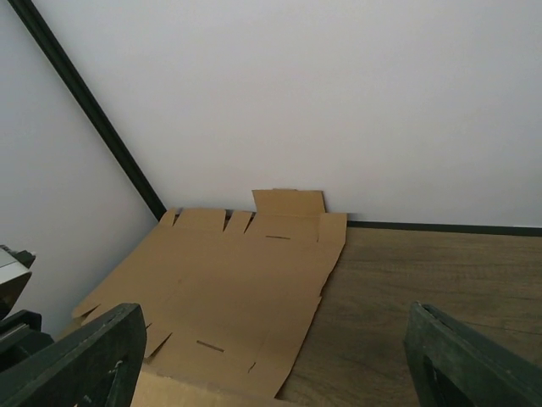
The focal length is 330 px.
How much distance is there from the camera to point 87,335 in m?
0.074

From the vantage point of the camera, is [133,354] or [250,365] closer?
[133,354]

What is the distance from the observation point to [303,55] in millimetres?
511

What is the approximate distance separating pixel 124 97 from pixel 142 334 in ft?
2.509

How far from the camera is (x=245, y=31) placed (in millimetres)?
526

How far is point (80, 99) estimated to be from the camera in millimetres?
769

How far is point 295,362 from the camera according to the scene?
468 millimetres

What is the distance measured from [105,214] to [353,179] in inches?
24.66

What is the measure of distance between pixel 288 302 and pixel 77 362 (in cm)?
50.6

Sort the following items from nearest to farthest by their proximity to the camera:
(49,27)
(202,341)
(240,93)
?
(202,341), (240,93), (49,27)

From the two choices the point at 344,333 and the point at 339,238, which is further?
the point at 339,238

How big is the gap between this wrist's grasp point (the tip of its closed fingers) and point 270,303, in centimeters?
48.8

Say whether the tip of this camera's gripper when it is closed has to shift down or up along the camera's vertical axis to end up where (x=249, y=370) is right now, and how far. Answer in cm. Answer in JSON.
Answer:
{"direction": "down", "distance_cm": 20.9}

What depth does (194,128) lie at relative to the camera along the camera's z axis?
2.336 ft

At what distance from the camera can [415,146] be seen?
0.527m

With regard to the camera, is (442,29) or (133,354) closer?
(133,354)

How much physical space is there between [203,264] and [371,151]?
410 mm

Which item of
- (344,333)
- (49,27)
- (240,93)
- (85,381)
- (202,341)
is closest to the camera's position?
(85,381)

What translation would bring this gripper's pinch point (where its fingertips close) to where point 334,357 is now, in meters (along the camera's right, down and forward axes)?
(0.089, 0.178, 0.358)

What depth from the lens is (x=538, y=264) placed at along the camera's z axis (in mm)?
459

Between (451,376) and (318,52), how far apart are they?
0.501 m

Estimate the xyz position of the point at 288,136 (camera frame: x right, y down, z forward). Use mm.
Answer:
(36, -125, 621)

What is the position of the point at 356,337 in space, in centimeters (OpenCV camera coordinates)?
(12.4, 19.0, 46.5)

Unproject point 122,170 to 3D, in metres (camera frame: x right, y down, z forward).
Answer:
(-0.394, -0.090, 0.882)

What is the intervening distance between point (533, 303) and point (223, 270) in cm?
50.0

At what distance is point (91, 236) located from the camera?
815mm

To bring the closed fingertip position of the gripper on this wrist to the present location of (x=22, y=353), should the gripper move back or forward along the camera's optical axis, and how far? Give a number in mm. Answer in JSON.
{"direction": "forward", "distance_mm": 106}
